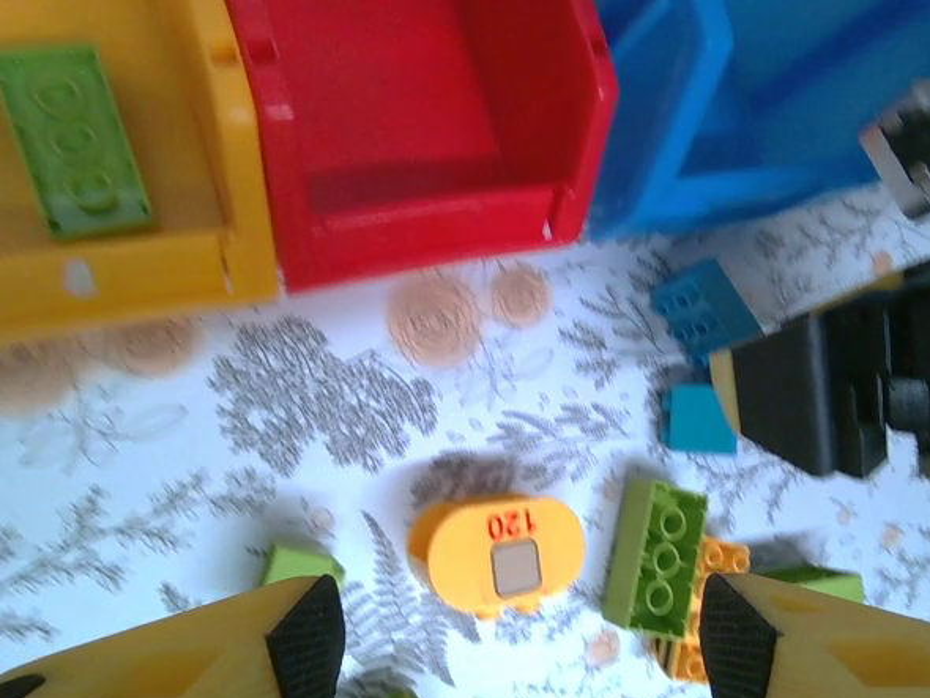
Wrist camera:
Q1. For a person facing the camera, which one is on their right, the light green studded lego at (659, 528) or the green brick at (57, 93)?
A1. the green brick

Q2. If the gripper must avoid moving toward the light green studded lego at (659, 528), should it shift left or right in the camera image?
A2. left

Q3. If the image were flipped horizontally, which would be further left, the small blue brick at (699, 424) or the green brick at (57, 93)?
A3. the small blue brick

Q4. If x were measured rightward from the left edge, which of the blue bin at (747, 95) and the image centre would have the higher x, the object or the centre?
A4. the object

Q5. If someone accidentally deleted half the image and the part of the blue bin at (747, 95) survived, which half went, right or left?
A5. left

